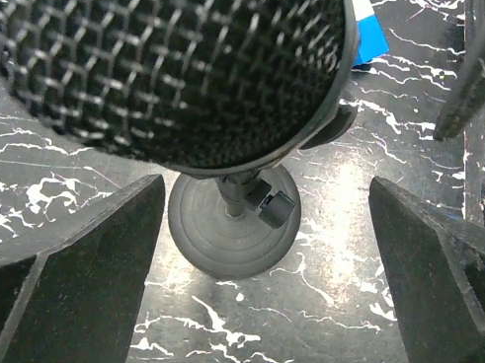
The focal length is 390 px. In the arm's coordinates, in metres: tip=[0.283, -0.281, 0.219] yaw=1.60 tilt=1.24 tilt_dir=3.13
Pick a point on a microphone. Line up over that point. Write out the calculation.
Microphone: pixel (226, 17)
Spot straight below the gripper: (246, 239)
Offset right in the image ≈ -0.015 m
Offset up in the image ≈ 0.008 m
Image right, in the arm's axes = (cos(yaw), sin(yaw)) = (cos(1.60), sin(1.60)) = (-0.029, 1.000)
Image up, in the arm's axes = (-sin(yaw), cos(yaw)) = (-1.000, -0.029)
Move = offset right * image right + offset up * image up = -0.015 * (-0.029, 1.000) + 0.008 * (-1.000, -0.029) = (-0.008, -0.015) m
Goal = tip + move = (0.283, -0.281) + (-0.008, -0.015) = (0.275, -0.296) m
Distance to move = sqrt((-0.008)^2 + (-0.015)^2) = 0.017 m
Lined up before the move (within 0.02 m)? 0.017 < 0.02, so yes
